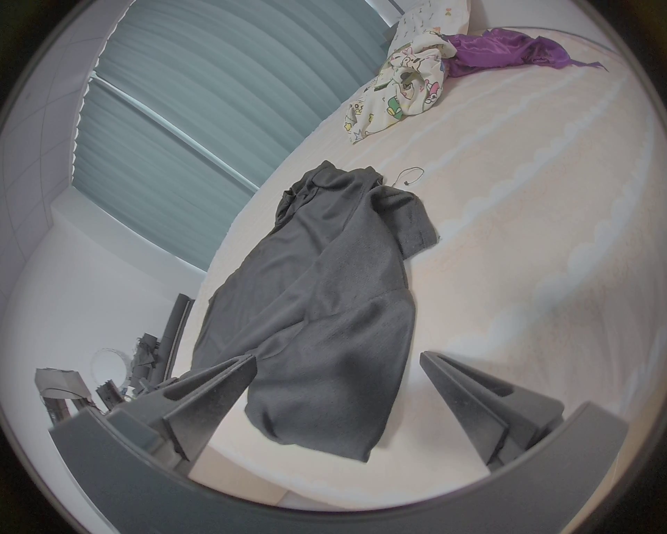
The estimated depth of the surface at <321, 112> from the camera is 116.0 cm.
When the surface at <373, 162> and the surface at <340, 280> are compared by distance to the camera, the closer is the surface at <340, 280>.
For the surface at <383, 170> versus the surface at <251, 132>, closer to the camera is the surface at <383, 170>.
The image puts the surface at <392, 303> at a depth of 11.5 cm.
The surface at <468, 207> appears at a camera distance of 11.3 cm.
